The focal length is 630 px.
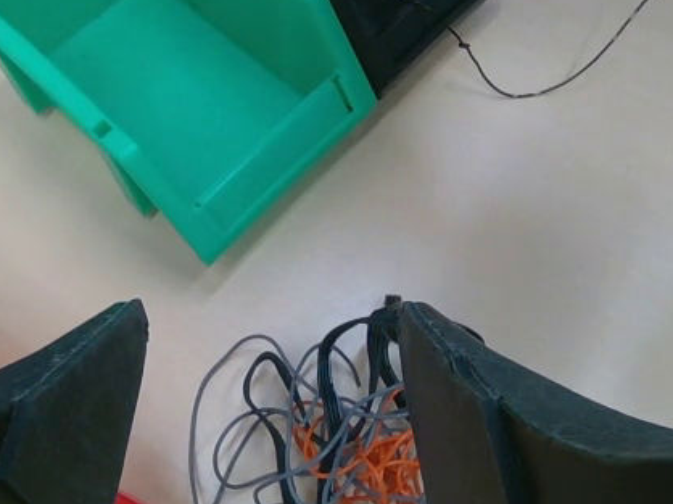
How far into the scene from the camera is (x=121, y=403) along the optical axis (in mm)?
127

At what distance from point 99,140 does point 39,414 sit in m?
0.183

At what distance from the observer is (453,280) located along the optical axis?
31.8 cm

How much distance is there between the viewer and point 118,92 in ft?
1.136

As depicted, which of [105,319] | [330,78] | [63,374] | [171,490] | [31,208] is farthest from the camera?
[31,208]

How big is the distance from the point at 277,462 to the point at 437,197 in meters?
0.155

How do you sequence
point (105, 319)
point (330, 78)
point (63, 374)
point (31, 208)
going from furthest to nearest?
point (31, 208) → point (330, 78) → point (105, 319) → point (63, 374)

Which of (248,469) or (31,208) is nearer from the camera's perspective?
(248,469)

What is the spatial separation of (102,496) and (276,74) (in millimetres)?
275

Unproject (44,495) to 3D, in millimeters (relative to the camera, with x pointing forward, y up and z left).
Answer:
(88, -35, 42)

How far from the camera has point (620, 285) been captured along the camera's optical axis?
1.052 ft

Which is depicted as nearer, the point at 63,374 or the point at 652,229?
the point at 63,374

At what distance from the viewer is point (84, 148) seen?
0.335m

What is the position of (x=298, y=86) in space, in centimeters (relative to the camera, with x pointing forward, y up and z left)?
(33.9, 9.0, 2.1)

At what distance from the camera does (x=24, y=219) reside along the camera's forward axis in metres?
0.319

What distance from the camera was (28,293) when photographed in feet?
1.001

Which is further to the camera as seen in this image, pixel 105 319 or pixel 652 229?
pixel 652 229

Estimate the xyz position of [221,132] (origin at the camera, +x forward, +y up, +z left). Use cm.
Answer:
(33.9, 6.5, 6.3)

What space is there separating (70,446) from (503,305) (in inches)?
9.81

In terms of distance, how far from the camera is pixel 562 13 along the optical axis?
380 millimetres

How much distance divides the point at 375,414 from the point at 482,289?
90mm

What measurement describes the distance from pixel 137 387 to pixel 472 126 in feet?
0.852

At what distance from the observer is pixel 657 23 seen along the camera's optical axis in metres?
0.380
